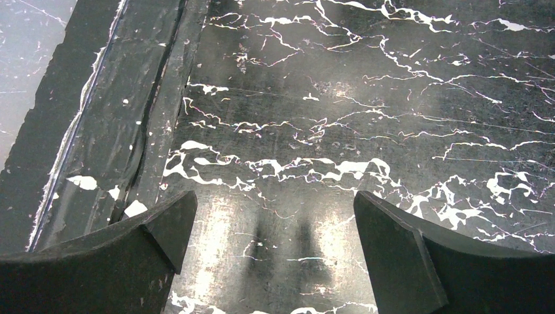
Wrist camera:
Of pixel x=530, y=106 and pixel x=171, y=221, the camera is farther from pixel x=530, y=106.
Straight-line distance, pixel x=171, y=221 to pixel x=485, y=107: 32 cm.
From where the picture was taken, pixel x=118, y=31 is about 32 cm away.
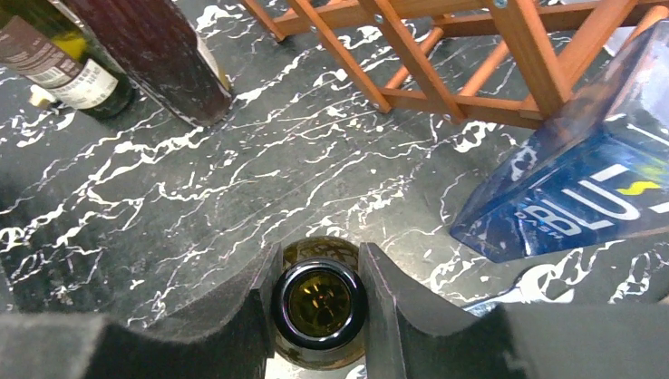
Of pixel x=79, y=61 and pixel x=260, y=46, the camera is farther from pixel x=260, y=46.
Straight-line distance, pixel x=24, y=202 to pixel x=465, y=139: 51 cm.
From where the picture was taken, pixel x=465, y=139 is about 42 cm away.
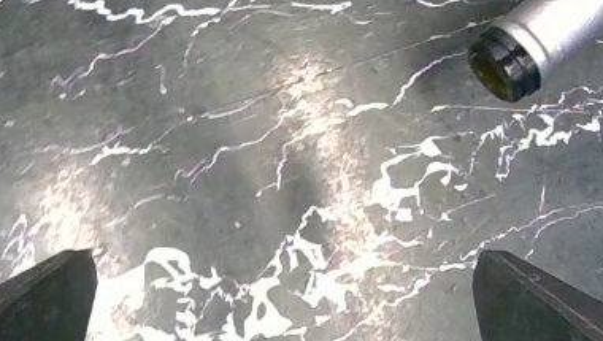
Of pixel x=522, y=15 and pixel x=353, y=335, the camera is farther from pixel x=353, y=335.
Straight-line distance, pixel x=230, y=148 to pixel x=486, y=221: 13 cm.
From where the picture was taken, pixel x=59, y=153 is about 32 cm away.
